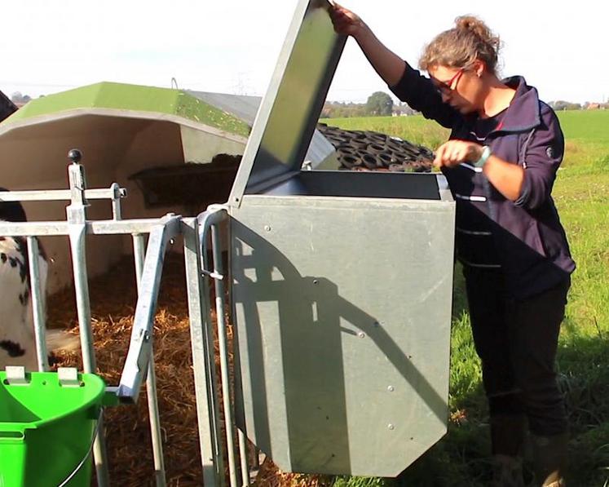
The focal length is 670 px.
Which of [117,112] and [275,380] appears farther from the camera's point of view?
[117,112]

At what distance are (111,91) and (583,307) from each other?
394 centimetres

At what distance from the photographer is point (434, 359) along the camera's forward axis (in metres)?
2.22

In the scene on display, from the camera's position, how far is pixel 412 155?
1165 cm

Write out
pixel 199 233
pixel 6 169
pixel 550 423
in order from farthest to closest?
pixel 6 169 > pixel 550 423 > pixel 199 233

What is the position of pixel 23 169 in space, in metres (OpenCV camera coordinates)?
(-2.09, -0.55, 4.96)

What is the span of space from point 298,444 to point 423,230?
90 cm

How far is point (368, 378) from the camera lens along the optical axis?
7.49ft

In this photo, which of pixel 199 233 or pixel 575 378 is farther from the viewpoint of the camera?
pixel 575 378

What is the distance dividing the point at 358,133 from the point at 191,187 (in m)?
6.23

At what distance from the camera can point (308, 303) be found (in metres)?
2.23

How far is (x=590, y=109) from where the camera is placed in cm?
6894

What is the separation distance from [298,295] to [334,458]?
63 cm

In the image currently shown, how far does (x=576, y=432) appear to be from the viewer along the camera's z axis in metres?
3.58

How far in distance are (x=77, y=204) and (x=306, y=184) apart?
1441 millimetres

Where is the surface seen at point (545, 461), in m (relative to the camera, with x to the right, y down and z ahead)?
(1.01, 0.91, 2.79)

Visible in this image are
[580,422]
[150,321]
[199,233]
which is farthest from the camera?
[580,422]

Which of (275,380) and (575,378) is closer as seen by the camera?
(275,380)

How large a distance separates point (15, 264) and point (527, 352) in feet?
9.19

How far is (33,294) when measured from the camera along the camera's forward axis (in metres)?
2.24

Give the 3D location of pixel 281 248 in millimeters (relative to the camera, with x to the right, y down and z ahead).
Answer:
(-75, 16, 2189)

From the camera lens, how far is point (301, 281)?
7.27 ft

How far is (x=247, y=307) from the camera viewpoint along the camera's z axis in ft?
7.43
